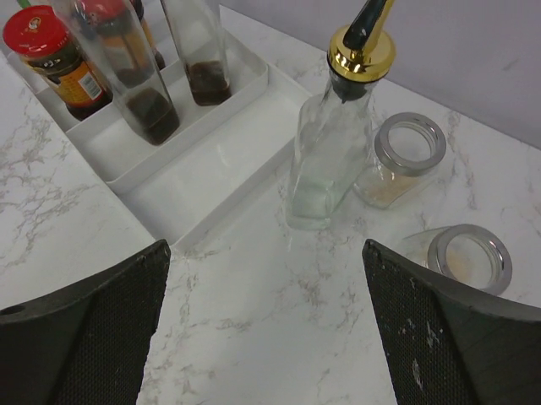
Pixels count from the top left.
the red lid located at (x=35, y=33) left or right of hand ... left
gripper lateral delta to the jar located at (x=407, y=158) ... right 5.6 inches
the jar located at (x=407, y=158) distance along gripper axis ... 6.7 inches
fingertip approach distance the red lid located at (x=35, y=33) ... 10.6 inches
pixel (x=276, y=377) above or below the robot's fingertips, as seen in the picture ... below
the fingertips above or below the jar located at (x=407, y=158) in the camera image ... below
